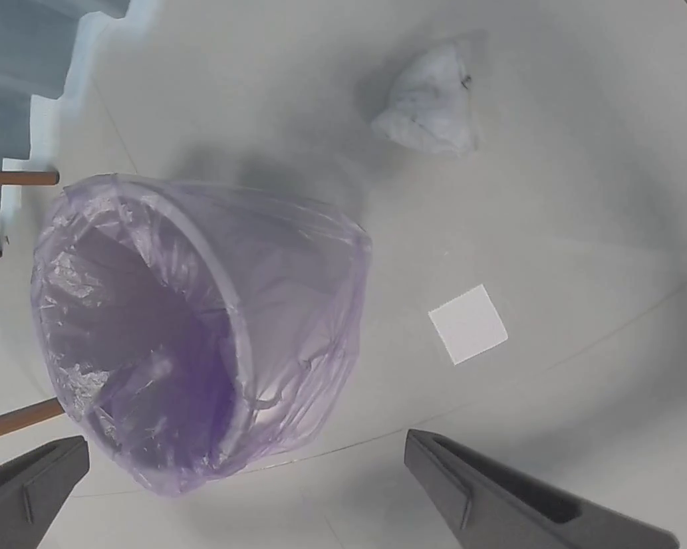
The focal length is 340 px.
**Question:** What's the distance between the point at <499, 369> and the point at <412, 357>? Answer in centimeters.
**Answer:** Around 10.2 centimeters.

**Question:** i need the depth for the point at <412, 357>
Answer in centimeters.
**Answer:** Around 40.5 centimeters.

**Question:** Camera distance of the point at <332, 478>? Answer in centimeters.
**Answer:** Around 44.9 centimeters.

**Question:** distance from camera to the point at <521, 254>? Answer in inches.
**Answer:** Around 14.4 inches.

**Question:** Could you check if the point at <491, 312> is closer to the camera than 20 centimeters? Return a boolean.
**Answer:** False

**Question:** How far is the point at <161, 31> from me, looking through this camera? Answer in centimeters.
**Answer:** Around 41.4 centimeters.

